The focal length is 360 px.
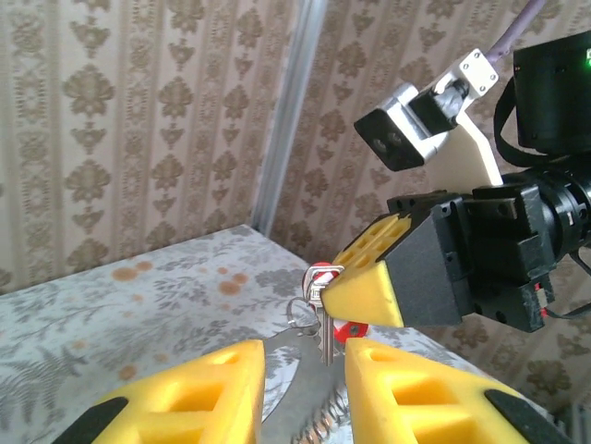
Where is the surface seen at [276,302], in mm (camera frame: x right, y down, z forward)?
(-40, 147, 659)

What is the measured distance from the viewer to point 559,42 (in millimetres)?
186

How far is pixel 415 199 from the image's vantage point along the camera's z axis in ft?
0.716

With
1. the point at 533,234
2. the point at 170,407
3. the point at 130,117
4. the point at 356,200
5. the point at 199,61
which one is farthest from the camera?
the point at 356,200

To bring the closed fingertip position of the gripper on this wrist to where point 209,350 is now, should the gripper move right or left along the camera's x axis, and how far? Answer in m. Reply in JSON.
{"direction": "left", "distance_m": 0.132}

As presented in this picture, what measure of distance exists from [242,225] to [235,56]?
392mm

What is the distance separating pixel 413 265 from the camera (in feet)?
0.571

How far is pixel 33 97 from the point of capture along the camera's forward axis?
44.9 centimetres

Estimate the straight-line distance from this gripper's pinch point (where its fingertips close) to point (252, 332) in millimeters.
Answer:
508

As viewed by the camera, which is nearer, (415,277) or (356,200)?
(415,277)

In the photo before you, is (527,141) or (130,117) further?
(130,117)

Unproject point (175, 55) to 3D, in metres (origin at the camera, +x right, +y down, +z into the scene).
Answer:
(-0.198, -0.268, 0.575)

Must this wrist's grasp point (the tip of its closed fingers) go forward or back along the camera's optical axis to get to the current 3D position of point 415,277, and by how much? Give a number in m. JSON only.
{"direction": "forward", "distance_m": 0.081}

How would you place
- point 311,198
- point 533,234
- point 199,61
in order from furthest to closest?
point 311,198, point 199,61, point 533,234

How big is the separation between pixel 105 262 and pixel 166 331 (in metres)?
0.202

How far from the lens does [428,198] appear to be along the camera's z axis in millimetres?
203

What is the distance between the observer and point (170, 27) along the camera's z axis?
54.7 cm

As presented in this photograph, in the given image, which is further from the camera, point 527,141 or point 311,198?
point 311,198

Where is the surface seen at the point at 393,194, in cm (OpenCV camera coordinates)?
(19.4, -5.7, 73.3)

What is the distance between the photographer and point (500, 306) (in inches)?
6.92

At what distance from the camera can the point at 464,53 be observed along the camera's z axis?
61.0 cm

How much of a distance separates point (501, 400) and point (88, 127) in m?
0.591

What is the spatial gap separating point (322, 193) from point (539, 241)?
0.679m

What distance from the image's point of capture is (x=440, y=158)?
0.204 meters

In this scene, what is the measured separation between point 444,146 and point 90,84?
19.55 inches

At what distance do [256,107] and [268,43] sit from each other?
127 millimetres

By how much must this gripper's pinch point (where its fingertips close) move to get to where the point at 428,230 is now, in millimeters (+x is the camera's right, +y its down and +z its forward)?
(62, -30, 82)
